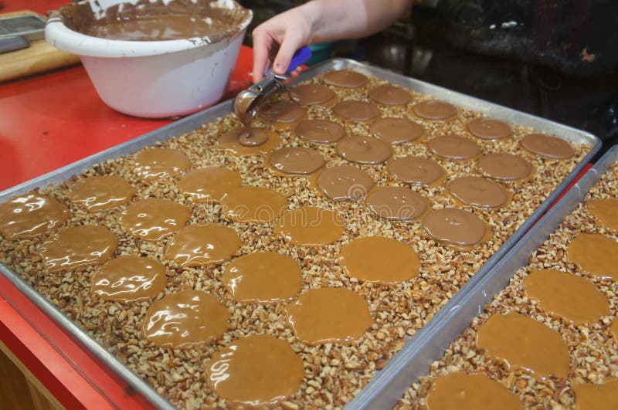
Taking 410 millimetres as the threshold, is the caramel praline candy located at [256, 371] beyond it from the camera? Yes.
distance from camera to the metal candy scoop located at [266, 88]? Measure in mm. 864 millimetres.
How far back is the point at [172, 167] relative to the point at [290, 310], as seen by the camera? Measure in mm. 152 millimetres.
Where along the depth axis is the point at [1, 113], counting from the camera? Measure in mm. 909 millimetres.
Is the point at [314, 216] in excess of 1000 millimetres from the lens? No.
